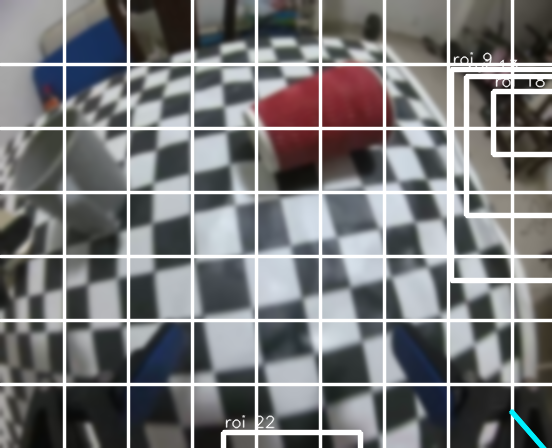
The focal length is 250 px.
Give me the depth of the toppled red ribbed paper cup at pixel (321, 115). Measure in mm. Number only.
179
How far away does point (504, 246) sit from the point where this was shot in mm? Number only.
196
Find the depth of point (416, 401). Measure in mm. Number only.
149
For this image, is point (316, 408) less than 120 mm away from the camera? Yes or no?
no
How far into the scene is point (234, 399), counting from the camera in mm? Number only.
155
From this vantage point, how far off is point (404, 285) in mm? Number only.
188
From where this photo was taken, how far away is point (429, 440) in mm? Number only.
130
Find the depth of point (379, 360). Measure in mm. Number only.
165
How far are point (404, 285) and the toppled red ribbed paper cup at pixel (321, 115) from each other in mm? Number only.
153
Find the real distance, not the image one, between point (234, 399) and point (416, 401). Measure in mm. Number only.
152
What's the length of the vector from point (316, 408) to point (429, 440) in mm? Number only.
121
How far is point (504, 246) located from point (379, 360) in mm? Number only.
198
